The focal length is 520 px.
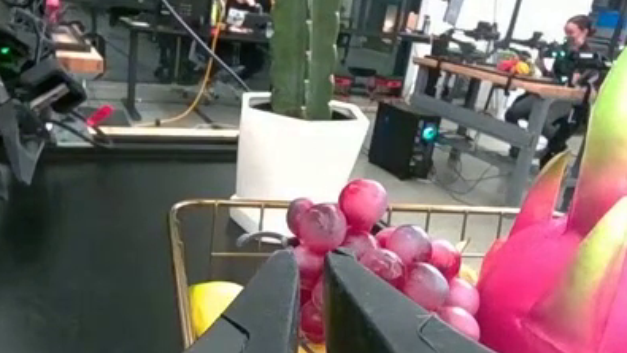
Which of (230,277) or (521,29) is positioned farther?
(521,29)

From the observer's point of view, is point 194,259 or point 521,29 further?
point 521,29

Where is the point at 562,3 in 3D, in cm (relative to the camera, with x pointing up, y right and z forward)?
(135.6, 195.5, 426.3)

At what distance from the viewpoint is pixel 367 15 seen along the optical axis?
5691mm

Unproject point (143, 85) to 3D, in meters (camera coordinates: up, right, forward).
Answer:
(0.916, -1.709, 5.101)

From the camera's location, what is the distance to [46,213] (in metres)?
0.520

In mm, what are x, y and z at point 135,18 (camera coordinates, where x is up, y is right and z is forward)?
(1491, -1682, 4797)

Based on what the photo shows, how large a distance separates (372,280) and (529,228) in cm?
16.9

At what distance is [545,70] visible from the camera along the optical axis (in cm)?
355.7

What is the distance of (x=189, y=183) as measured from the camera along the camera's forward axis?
2.210ft

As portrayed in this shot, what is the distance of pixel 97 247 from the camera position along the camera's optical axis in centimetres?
47.3

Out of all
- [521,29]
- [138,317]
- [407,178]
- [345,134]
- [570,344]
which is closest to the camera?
[570,344]

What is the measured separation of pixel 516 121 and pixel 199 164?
317.6 cm

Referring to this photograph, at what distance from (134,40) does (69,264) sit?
474.7cm

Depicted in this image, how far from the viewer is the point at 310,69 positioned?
51.4cm

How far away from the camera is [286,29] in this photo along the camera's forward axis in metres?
0.516

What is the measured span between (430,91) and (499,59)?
0.530 meters

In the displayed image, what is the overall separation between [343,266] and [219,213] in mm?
515

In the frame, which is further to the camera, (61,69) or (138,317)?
(61,69)

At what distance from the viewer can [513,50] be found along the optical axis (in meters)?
3.889

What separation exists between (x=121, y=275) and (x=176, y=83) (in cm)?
492.7

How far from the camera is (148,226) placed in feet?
1.748

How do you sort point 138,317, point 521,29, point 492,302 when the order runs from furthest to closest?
1. point 521,29
2. point 138,317
3. point 492,302
